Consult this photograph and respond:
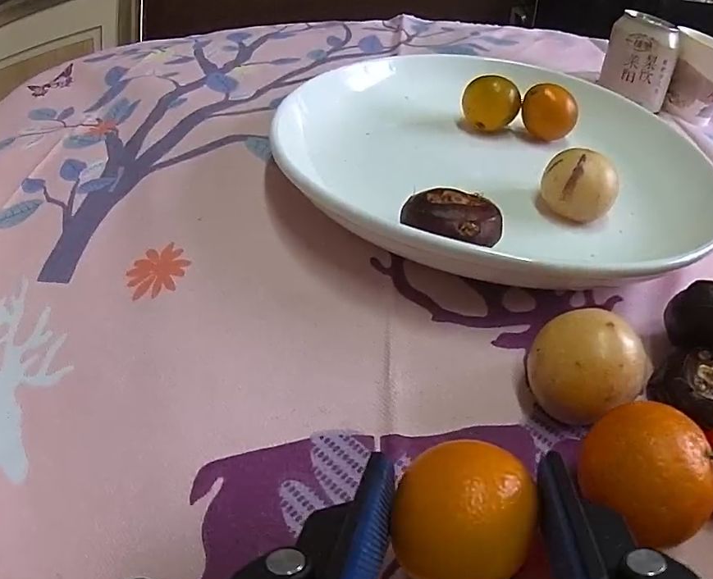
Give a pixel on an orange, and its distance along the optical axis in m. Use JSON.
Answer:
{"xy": [465, 515], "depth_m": 0.098}

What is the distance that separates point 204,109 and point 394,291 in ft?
0.753

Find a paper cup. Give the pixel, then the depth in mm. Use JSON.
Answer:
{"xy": [710, 75], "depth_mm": 345}

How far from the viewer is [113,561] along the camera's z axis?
126mm

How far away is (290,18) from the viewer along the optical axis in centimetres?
100.6

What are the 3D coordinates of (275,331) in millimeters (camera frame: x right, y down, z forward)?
(-31, 16, 192)

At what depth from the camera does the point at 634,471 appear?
0.107 metres

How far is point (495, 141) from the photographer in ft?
0.994

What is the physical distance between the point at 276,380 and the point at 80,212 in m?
0.175

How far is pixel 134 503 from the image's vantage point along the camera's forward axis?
141 millimetres

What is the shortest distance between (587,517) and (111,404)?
0.162 metres

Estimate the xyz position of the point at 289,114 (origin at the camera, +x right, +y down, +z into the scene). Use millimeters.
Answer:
(-39, -95, 263)

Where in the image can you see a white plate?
[308,157]

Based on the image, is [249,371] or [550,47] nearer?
[249,371]

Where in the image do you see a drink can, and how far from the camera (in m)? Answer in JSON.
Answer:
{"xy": [640, 58], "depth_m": 0.356}

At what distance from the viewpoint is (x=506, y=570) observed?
9.6 cm

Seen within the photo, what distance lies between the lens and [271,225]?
0.783 ft

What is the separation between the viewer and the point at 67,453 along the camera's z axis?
15.3 centimetres

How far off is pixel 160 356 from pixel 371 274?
93mm

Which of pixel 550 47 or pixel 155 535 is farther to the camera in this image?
pixel 550 47

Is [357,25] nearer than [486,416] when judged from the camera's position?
No
